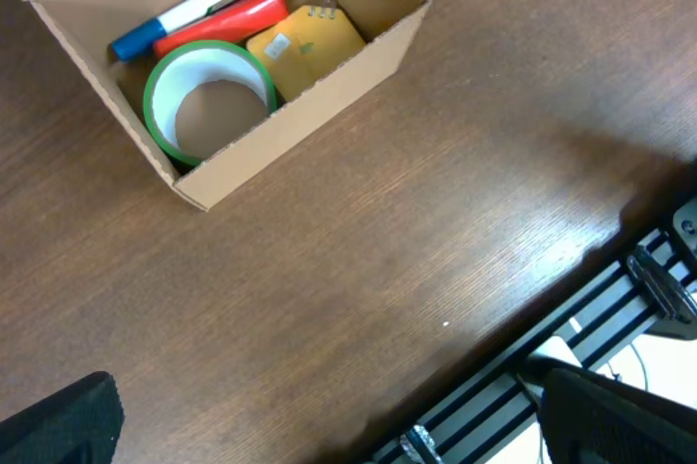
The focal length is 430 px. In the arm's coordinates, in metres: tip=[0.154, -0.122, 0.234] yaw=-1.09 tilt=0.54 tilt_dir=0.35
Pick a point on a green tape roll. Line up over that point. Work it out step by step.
Green tape roll: pixel (204, 61)
Spot straight below the gripper: (308, 305)
Offset right in the picture ≈ -0.080 m
Offset up in the picture ≈ 0.177 m
Picture right, in the arm's axes = (cos(yaw), sin(yaw)) = (cos(-1.09), sin(-1.09)) = (0.462, -0.887)
Picture up, in the arm's axes = (-sin(yaw), cos(yaw)) = (0.887, 0.462)
Move = offset right × picture right + offset up × picture up = -0.080 × (0.462, -0.887) + 0.177 × (0.887, 0.462) = (0.120, 0.153) m
Target = tip + move = (0.154, -0.122) + (0.120, 0.153) = (0.274, 0.031) m
Distance to move = √(0.120² + 0.153²) = 0.194 m
Lined up to begin with (within 0.02 m)? 0.194 ≥ 0.02, so no
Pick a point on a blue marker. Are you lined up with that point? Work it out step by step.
Blue marker: pixel (132, 44)
Spot straight below the gripper: (308, 305)
Offset right in the picture ≈ -0.131 m
Offset up in the picture ≈ 0.188 m
Picture right, in the arm's axes = (cos(yaw), sin(yaw)) = (cos(-1.09), sin(-1.09)) = (0.462, -0.887)
Picture up, in the arm's axes = (-sin(yaw), cos(yaw)) = (0.887, 0.462)
Move = offset right × picture right + offset up × picture up = -0.131 × (0.462, -0.887) + 0.188 × (0.887, 0.462) = (0.106, 0.203) m
Target = tip + move = (0.154, -0.122) + (0.106, 0.203) = (0.260, 0.081) m
Distance to move = √(0.106² + 0.203²) = 0.229 m
Lined up (within 0.02 m)? 0.229 ≥ 0.02, so no
